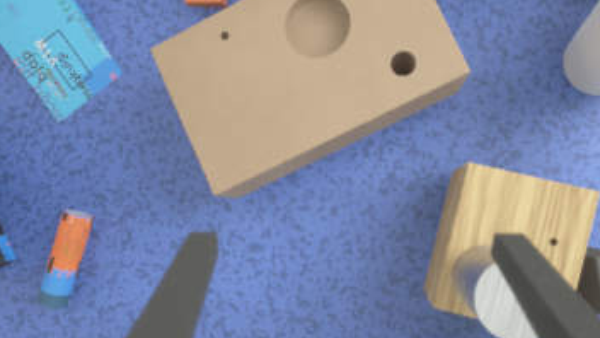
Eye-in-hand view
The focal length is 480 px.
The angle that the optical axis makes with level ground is 79 degrees.
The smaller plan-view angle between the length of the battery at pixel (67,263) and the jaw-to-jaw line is 73 degrees.
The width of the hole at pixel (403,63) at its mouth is 0.015 meters.
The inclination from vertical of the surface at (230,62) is 90 degrees.
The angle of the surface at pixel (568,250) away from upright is 90 degrees.
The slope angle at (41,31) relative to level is 8 degrees.
